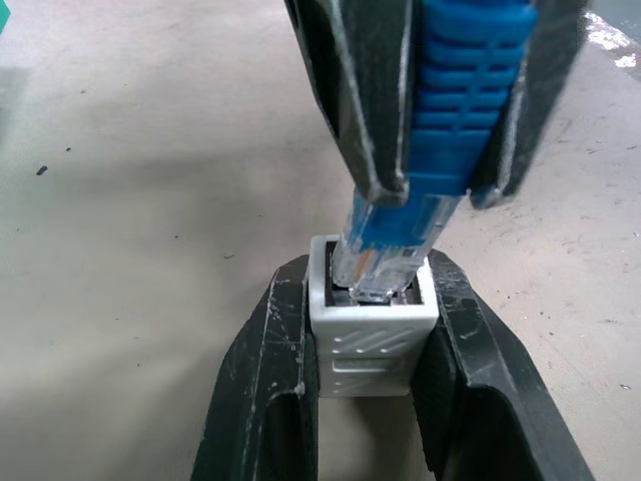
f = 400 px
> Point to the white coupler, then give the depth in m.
<374, 330>, 0.07 m
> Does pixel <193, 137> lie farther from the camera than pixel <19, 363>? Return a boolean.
true
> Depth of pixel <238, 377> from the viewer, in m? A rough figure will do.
Pixel <238, 377> sits about 0.06 m away.
